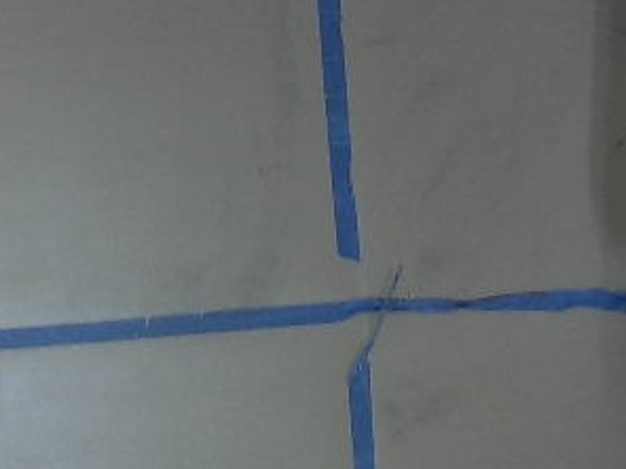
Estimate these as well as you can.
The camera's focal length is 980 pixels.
3D dist the point at x=140, y=41 to the point at x=218, y=62	4 centimeters
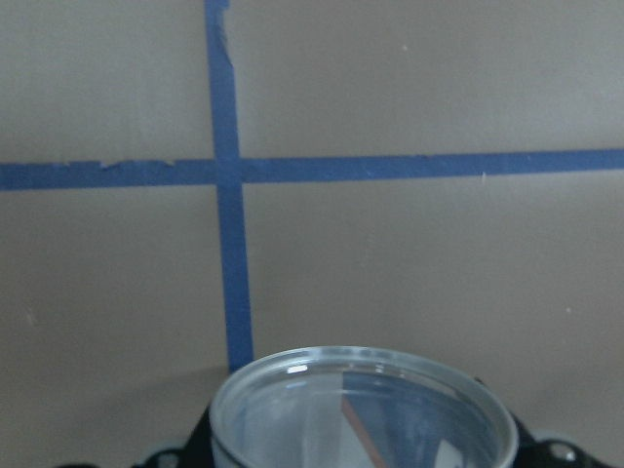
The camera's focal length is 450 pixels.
3D dist the point at x=201, y=434 to the point at x=584, y=423	19 centimeters
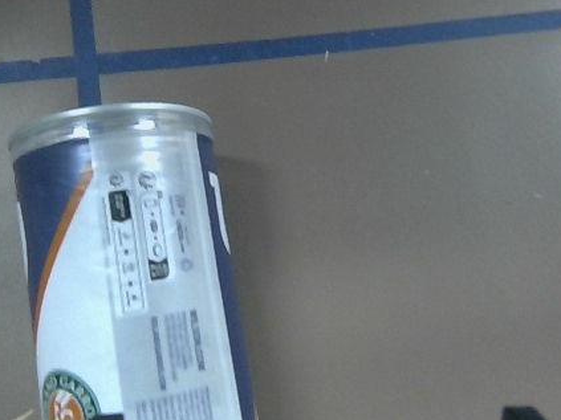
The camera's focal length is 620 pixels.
3D dist the point at x=244, y=374 to the point at x=491, y=186	16 centimeters
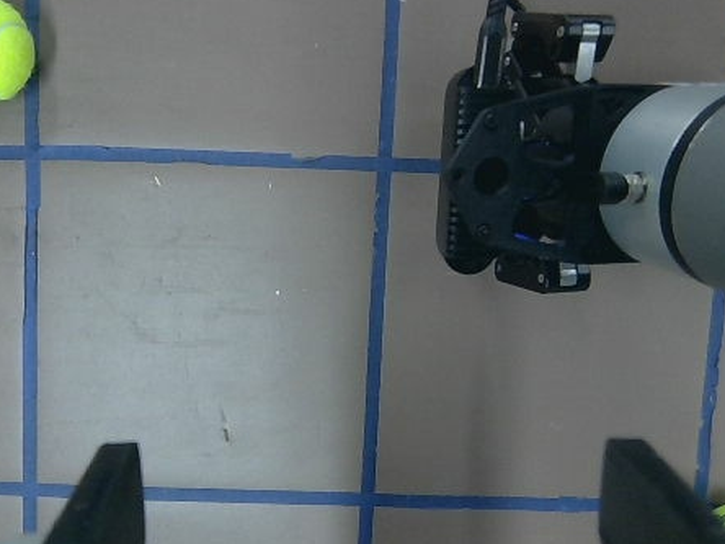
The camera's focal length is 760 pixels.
3D dist the point at x=53, y=438 to the point at x=15, y=146	20 centimeters
